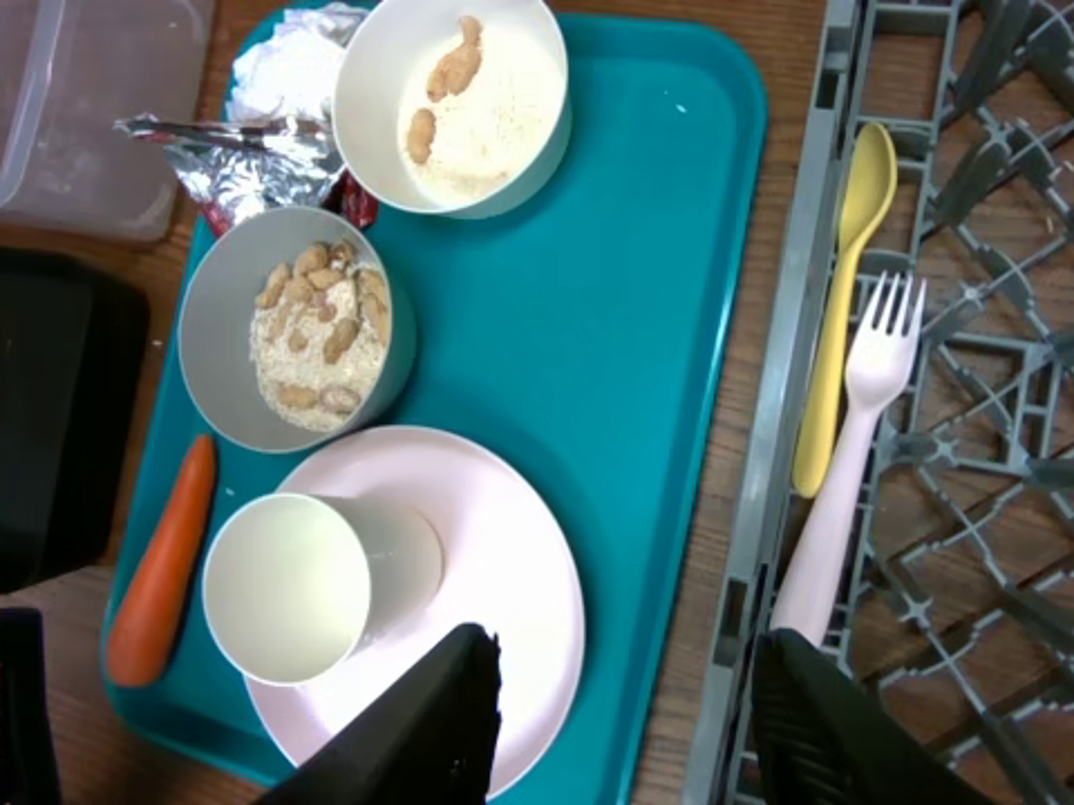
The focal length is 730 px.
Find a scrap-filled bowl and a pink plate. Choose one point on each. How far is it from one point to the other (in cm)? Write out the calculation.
Scrap-filled bowl: pixel (338, 300), depth: about 38.1 cm
Pink plate: pixel (428, 470), depth: about 36.3 cm
Difference across the image: about 10.2 cm
Depth difference = 38.1 - 36.3 = 1.8 cm
Distance = sqrt(difference across the image^2 + depth difference^2) = sqrt(10.2^2 + 1.8^2) = 10.4 cm
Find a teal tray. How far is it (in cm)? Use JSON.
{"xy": [571, 291], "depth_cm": 36.3}
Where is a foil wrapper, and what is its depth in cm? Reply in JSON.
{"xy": [262, 166], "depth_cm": 35.9}
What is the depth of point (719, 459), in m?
0.337
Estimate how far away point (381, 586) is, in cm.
29.1
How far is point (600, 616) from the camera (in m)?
0.347
